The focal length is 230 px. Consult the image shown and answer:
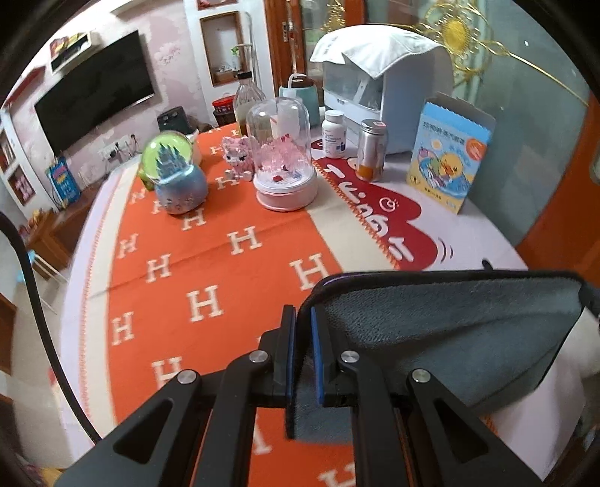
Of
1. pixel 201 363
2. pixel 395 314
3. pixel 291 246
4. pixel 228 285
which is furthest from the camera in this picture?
pixel 291 246

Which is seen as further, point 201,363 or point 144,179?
point 144,179

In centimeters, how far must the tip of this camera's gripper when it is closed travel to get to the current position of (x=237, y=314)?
16.3

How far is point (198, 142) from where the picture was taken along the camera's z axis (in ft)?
1.92

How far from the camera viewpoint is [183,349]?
243 millimetres

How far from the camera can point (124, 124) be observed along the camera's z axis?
4.188ft

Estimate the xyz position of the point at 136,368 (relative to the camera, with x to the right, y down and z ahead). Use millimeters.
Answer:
(-216, 153, 224)

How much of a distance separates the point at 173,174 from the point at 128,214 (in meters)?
0.19

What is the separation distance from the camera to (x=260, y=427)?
18.8 cm

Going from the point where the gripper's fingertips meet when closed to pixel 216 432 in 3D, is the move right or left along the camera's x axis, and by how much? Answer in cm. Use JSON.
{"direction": "left", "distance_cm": 2.1}

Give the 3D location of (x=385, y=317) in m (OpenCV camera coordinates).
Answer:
(0.049, 0.036, 0.120)

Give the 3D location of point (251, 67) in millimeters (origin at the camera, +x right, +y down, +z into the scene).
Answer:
(-357, -1409, 1291)

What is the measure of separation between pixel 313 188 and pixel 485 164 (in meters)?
0.47

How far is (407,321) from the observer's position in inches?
4.75

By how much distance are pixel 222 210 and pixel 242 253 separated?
0.11 meters

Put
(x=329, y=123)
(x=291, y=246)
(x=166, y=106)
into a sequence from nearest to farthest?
(x=291, y=246) < (x=329, y=123) < (x=166, y=106)

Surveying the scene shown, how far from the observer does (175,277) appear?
1.007ft

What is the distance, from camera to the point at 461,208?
359mm

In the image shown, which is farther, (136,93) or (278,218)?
(136,93)

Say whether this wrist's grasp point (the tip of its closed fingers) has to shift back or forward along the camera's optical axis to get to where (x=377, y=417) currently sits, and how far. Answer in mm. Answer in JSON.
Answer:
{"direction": "back", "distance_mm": 82}

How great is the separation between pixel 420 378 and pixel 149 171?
1.416ft

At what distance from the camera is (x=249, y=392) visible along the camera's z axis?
0.201ft

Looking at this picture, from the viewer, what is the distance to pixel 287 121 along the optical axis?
28.6cm

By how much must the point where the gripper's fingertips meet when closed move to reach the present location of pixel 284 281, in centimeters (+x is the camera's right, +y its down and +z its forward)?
(-1.8, 0.1, 16.3)

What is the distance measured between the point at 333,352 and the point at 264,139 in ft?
0.99

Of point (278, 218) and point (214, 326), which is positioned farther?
point (278, 218)

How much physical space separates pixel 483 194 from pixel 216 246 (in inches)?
24.69
